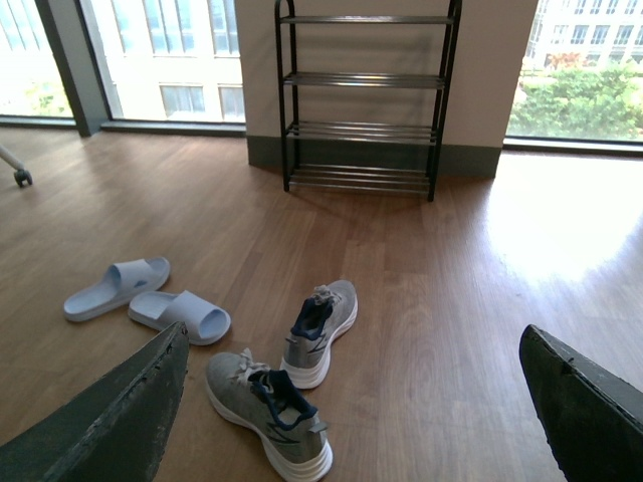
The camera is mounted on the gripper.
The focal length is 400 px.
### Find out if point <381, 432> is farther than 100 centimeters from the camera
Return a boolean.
False

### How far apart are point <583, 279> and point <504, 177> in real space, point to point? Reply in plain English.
Around 61.8 centimeters, point to point.

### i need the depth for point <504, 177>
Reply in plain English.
146.3 centimeters from the camera.

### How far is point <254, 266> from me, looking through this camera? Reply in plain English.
Depth: 100.0 centimeters.

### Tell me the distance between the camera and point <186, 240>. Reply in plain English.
The camera is 111.1 centimeters from point <186, 240>.

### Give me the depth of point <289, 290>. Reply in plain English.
Its depth is about 92.3 centimeters.

